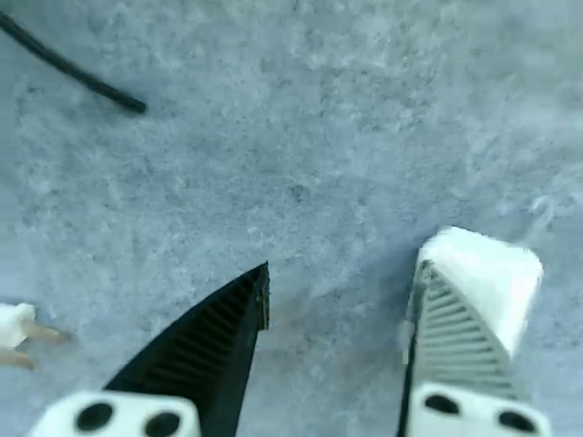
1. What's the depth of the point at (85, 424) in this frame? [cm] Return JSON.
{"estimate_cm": 7.1}
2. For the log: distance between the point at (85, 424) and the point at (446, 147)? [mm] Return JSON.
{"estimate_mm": 105}
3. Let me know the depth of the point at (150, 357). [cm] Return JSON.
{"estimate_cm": 8.7}
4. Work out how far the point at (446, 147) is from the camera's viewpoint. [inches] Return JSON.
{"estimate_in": 4.5}
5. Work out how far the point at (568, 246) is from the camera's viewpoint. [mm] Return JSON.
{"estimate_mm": 127}
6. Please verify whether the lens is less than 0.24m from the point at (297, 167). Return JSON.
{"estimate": true}
